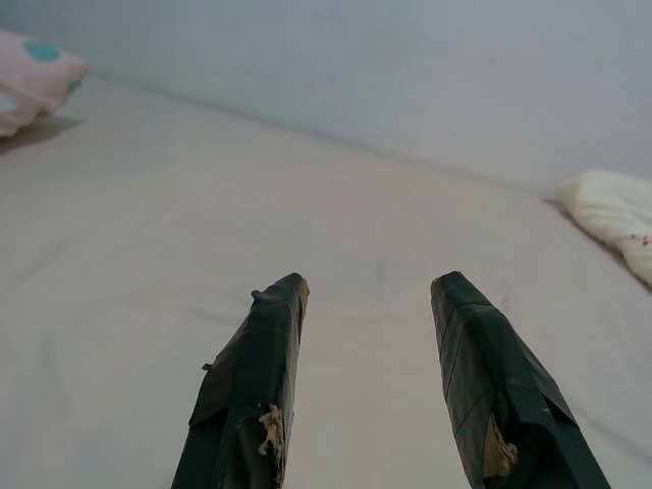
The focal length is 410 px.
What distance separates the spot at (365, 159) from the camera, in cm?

81.8 cm.

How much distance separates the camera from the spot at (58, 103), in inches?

22.5 in.

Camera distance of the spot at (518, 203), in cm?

78.8 cm.

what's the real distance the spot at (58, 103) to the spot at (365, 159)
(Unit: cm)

51.1 cm.

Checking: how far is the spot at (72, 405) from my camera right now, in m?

0.260 m.

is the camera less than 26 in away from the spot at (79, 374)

Yes.

